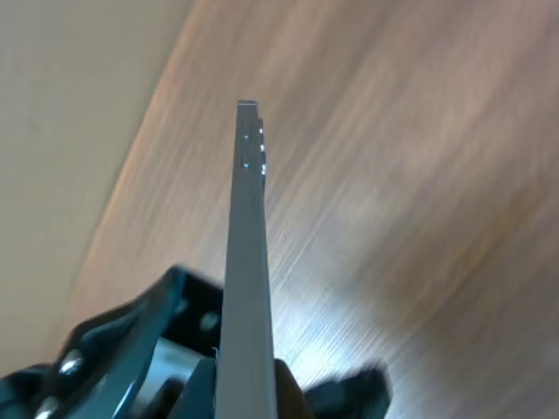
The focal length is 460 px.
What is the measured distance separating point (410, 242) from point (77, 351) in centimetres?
23.0

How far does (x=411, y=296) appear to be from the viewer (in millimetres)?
323

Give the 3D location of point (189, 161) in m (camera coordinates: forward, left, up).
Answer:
(0.490, 0.097, 0.052)

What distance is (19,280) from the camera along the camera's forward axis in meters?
0.596

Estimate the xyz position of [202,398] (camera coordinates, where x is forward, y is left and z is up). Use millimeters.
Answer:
(73, 12, -30)

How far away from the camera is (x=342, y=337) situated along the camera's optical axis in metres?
0.358

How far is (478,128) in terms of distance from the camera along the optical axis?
297 millimetres

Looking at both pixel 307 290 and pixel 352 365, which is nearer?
pixel 352 365

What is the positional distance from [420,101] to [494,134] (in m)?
0.055

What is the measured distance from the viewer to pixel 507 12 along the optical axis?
28.9cm

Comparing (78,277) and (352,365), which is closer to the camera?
(352,365)

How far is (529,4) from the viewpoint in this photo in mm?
281

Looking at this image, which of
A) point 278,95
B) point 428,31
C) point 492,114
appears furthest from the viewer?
point 278,95

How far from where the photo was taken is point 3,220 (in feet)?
1.721

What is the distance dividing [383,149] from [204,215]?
208 mm

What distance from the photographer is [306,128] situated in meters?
0.388

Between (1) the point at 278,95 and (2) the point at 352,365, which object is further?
(1) the point at 278,95

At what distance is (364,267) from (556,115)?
6.08 inches

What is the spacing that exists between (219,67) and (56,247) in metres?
0.339

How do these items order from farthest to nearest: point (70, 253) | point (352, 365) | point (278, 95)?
point (70, 253) > point (278, 95) > point (352, 365)

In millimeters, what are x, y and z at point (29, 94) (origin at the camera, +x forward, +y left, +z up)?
(449, 254, 117)

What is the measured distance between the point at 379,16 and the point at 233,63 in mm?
156

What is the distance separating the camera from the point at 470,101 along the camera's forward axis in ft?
0.988
